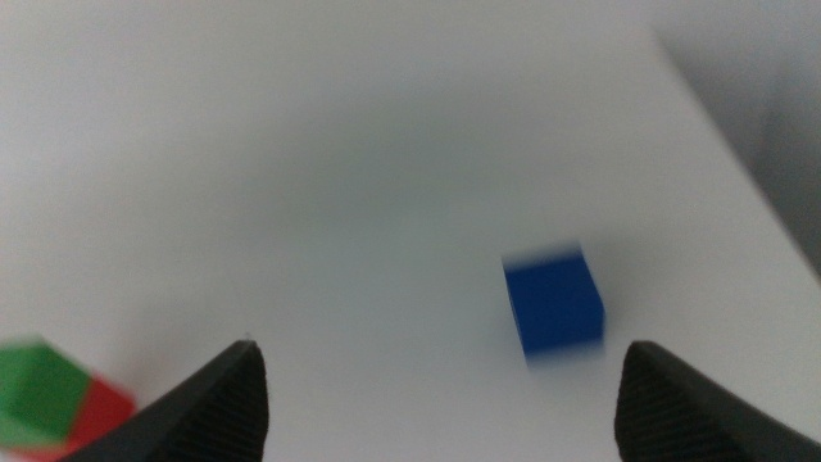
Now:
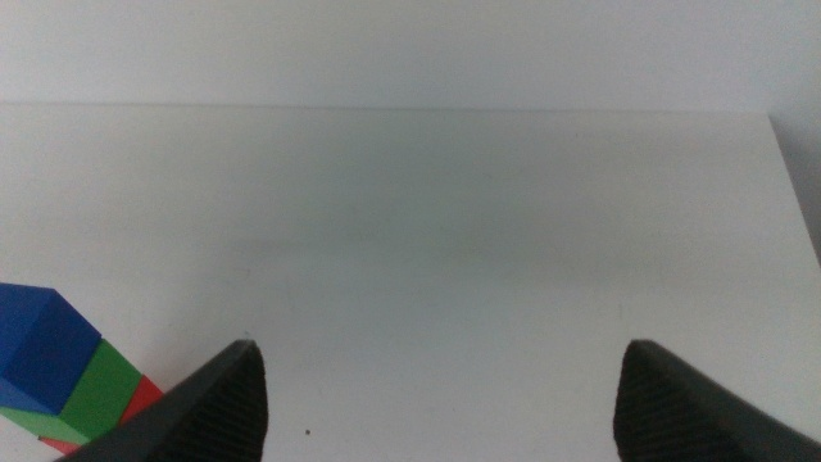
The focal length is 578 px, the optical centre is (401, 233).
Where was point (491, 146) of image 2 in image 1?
[391, 96]
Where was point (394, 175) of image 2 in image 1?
[305, 145]
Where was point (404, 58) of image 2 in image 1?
[287, 34]
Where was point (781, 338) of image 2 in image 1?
[686, 182]
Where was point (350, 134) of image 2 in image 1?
[257, 121]
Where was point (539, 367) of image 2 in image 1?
[470, 270]
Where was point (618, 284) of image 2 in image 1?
[529, 179]
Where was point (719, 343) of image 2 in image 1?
[630, 203]
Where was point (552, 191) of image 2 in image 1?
[454, 119]
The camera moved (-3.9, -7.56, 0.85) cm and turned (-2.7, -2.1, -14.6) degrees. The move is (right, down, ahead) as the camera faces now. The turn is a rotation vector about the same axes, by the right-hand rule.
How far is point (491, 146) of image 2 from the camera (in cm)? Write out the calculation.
Same point in image 1: (391, 96)
Lens distortion: small
With the camera's turn undone = (391, 96) rotated by (2.7, 2.1, 14.6) degrees = (451, 72)
Shift in y = 72 − 146 = -74 px
Pixels from centre = 72 − 233 = -161 px
Depth = (focal length × move down − pixels from centre × move ahead) ÷ shift = (578 × (-7.56) − (-161) × 0.85) ÷ (-74) = (-4369.68 − (-136.85)) ÷ (-74) = -4232.83 ÷ (-74) = 57.2 cm
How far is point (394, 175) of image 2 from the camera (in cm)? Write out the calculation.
Same point in image 1: (305, 145)
Lens distortion: small
With the camera's turn undone = (305, 145) rotated by (2.7, 2.1, 14.6) degrees = (354, 99)
Shift in y = 99 − 175 = -76 px
Pixels from centre = 99 − 233 = -134 px
Depth = (focal length × move down − pixels from centre × move ahead) ÷ shift = (578 × (-7.56) − (-134) × 0.85) ÷ (-76) = (-4369.68 − (-113.9)) ÷ (-76) = -4255.78 ÷ (-76) = 56.0 cm
